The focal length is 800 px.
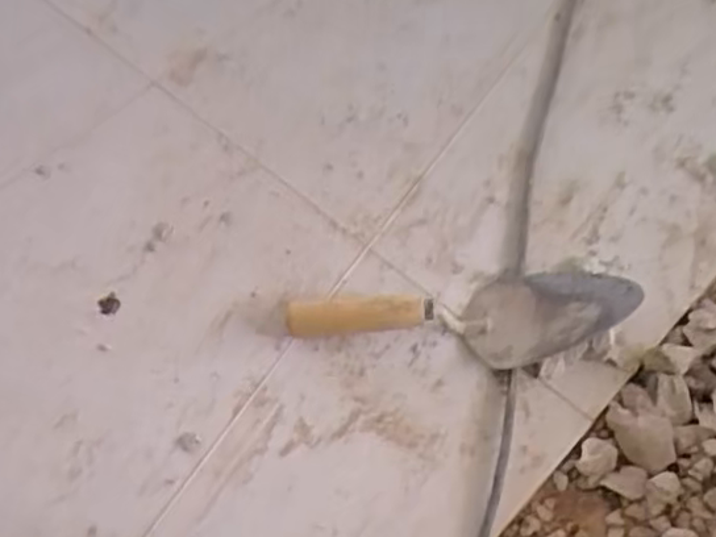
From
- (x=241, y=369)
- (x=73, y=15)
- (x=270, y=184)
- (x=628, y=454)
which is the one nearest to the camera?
(x=628, y=454)

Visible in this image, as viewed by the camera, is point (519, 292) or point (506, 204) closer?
point (519, 292)

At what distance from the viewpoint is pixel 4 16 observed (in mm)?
1095

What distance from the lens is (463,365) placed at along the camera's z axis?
69.4 cm

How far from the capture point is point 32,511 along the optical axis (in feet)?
2.189

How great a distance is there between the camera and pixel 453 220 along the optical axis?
77.1 centimetres

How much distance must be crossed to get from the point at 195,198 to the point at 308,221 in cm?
12.9

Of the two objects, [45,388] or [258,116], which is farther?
[258,116]

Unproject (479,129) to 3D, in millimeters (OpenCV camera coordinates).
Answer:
(132, -150, 859)

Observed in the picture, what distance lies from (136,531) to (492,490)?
285mm

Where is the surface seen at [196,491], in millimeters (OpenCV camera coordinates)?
(-131, 181, 660)

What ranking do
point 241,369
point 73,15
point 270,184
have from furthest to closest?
point 73,15, point 270,184, point 241,369

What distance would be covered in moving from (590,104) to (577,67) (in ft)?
0.223

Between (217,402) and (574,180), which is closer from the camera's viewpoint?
(217,402)

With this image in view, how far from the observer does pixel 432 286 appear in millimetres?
744

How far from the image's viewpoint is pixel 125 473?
0.674 meters

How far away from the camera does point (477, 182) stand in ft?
2.618

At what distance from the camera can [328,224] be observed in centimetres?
79.2

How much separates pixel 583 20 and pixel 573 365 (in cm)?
42.3

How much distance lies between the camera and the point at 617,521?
2.063 feet

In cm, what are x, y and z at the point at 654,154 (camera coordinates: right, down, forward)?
(29.5, -11.3, 78.1)

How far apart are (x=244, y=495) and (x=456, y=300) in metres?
0.248

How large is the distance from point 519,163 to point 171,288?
367 mm
